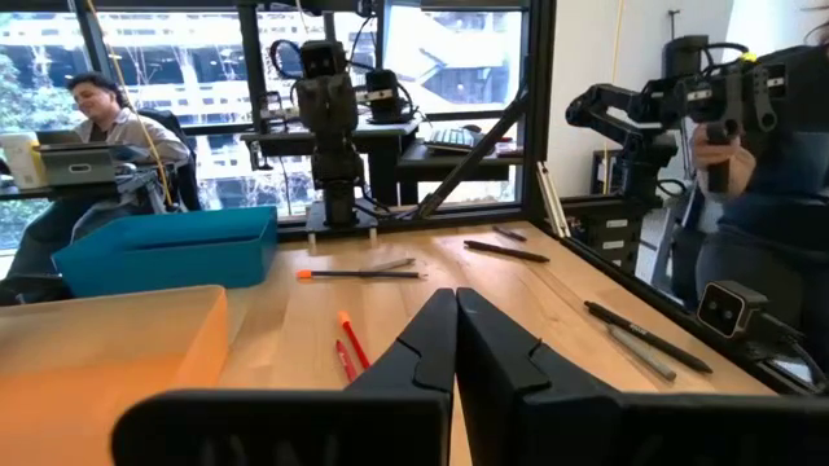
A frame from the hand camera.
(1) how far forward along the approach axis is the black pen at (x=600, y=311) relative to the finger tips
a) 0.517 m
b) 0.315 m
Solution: b
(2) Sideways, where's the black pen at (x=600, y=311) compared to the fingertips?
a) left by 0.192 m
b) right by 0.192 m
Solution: b
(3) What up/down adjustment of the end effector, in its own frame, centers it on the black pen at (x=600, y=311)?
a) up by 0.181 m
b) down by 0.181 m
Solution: b
